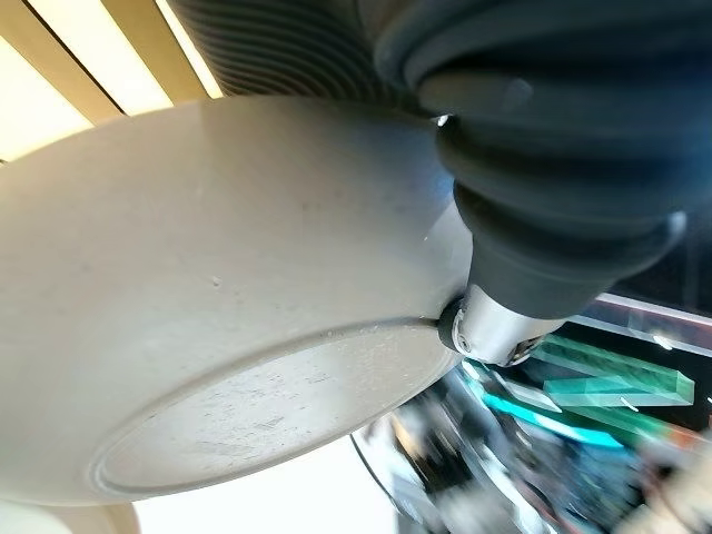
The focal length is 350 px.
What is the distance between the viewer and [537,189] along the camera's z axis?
0.061m

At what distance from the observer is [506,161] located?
62 mm

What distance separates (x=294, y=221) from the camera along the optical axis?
94 millimetres

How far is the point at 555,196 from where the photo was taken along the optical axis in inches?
2.35

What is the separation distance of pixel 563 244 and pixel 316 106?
6.1cm

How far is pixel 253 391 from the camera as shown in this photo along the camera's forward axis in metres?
0.148

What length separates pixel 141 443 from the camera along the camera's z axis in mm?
133

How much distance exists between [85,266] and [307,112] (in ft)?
0.203

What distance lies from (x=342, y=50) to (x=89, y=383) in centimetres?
10.6

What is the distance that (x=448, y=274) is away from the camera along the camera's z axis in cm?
11.6

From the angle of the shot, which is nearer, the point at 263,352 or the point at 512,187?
the point at 512,187

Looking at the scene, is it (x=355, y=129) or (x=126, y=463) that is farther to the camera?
(x=126, y=463)

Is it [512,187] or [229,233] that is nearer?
[512,187]

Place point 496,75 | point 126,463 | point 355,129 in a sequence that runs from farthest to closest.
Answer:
point 126,463, point 355,129, point 496,75

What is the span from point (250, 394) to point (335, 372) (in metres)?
0.037

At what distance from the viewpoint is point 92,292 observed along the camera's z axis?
0.083 meters

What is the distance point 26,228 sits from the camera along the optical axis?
2.82 inches

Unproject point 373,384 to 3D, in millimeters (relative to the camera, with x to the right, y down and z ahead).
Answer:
(5, 50, 177)

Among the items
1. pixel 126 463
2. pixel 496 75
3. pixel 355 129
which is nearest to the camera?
pixel 496 75

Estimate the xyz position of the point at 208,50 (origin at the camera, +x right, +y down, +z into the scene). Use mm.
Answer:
(-33, -50, 74)

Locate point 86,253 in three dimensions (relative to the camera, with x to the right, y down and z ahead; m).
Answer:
(-0.063, -0.008, 0.079)

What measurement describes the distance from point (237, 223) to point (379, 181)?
0.126 feet
